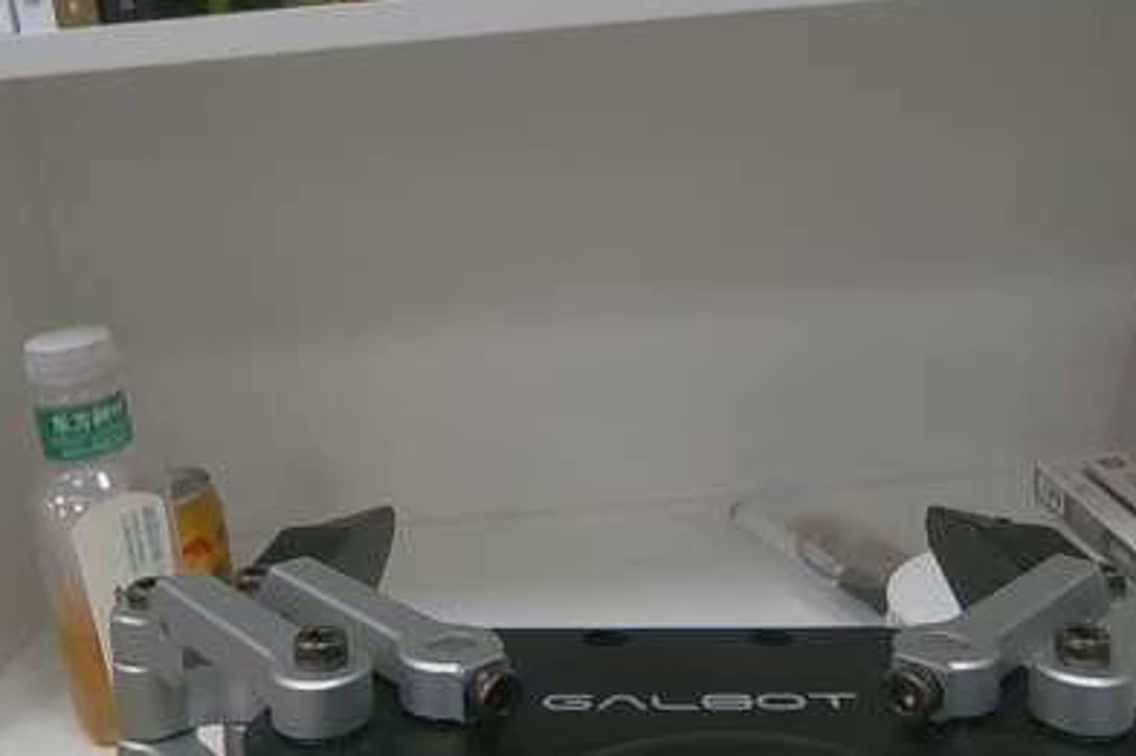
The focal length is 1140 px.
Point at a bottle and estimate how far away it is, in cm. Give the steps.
Position in the image: (108, 534)
Opposite edges: (38, 543), (169, 523)
Apparent size = sqrt((169 - 38)^2 + (543 - 523)^2) = 133 px
Actual size ≈ 6.1 cm
Distance from the camera = focal length * actual size / apparent size = 1140 * 6.1 / 133 = 52.3 cm
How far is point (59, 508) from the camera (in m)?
0.539
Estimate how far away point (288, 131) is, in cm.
72.1
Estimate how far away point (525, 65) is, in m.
0.712
